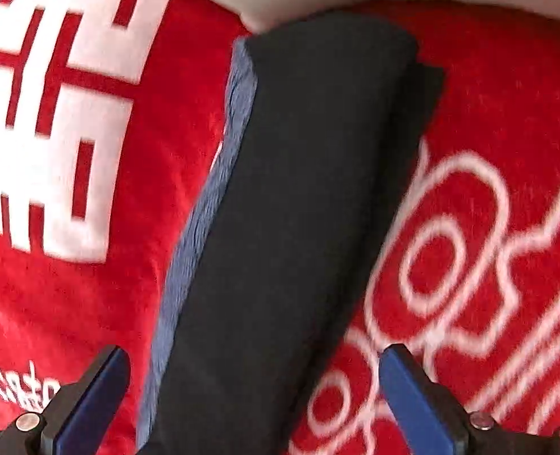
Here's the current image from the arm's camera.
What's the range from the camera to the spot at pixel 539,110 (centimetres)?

8.6 centimetres.

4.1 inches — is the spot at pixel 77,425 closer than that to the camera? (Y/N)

Y.

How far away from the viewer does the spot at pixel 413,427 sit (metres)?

0.082 metres.

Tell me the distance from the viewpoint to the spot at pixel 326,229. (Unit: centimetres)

15.1 centimetres.

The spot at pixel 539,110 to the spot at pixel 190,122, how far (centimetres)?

26.8 centimetres.

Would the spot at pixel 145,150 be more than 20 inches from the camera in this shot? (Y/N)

N.

